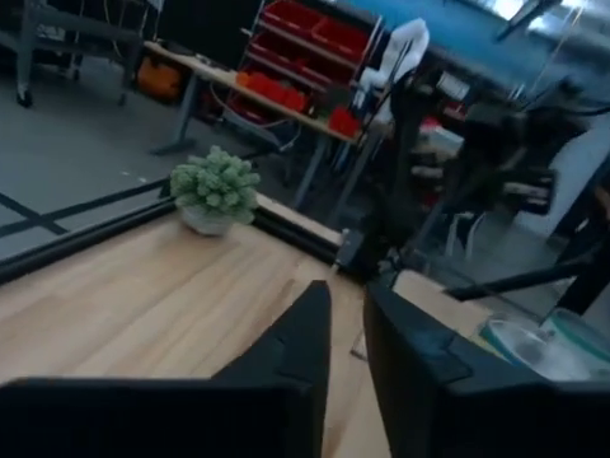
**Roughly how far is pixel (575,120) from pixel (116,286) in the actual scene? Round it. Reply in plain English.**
Pixel (575,120) and pixel (116,286) are 0.6 m apart.

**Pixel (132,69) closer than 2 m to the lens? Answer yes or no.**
No.

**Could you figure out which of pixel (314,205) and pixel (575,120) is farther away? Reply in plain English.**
Between pixel (314,205) and pixel (575,120), the one lying at greater depth is pixel (314,205).

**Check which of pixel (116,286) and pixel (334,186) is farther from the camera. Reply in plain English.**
Of the two, pixel (116,286) and pixel (334,186), the farther is pixel (334,186).

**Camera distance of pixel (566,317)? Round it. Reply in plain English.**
Measured from the camera, pixel (566,317) is 0.4 m away.

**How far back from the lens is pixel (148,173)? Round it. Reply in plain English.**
Pixel (148,173) lies at roughly 3.2 m from the camera.

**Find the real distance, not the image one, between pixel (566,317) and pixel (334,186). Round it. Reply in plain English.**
The segment joining pixel (566,317) and pixel (334,186) has a length of 3.6 m.

